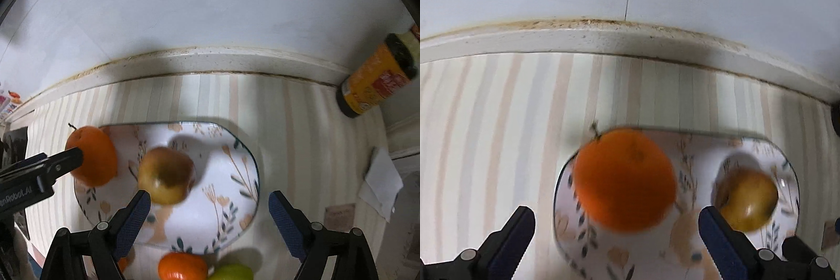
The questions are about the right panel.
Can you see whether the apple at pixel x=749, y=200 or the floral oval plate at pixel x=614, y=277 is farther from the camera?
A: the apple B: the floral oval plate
B
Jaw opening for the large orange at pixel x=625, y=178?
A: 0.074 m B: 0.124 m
A
